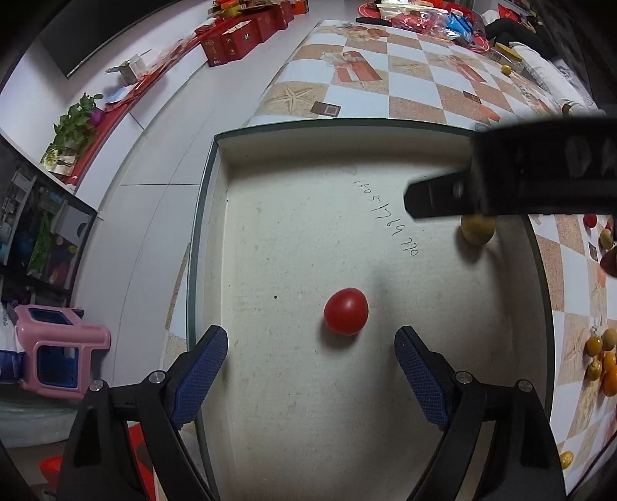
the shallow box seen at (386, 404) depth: 11.3 cm
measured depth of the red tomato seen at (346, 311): 11.3 cm
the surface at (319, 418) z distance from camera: 11.4 cm
